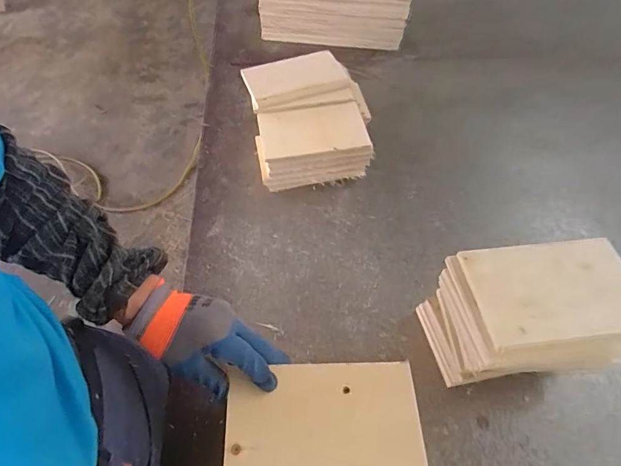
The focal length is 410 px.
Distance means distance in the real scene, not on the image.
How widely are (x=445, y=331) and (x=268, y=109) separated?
1.553ft

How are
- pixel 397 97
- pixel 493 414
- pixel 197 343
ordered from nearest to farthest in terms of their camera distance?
pixel 197 343, pixel 493 414, pixel 397 97

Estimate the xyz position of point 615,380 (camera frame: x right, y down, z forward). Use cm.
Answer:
(41.6, 20.3, 60.3)

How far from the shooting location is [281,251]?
2.276 ft

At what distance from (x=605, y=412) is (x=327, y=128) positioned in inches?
22.45

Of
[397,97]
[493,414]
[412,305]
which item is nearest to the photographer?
[493,414]

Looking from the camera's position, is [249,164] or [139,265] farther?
[249,164]

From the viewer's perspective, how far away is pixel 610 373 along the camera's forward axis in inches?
23.82

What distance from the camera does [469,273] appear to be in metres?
0.495

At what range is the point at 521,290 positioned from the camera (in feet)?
1.580

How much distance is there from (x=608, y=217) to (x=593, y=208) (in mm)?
27

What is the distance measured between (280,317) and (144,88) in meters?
1.923

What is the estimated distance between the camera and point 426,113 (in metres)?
0.956

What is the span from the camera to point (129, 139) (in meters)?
1.952

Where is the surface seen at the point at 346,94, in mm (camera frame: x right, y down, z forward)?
(63, -252, 756)

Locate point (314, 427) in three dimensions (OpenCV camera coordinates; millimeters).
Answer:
(3, 204, 436)

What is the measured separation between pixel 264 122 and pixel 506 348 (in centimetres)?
53.8

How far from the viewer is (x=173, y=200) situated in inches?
69.25

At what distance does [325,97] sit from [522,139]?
17.17 inches

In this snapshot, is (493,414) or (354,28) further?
(354,28)

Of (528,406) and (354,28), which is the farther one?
(354,28)

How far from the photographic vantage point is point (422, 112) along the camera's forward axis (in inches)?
37.84

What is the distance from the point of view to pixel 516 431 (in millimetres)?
563
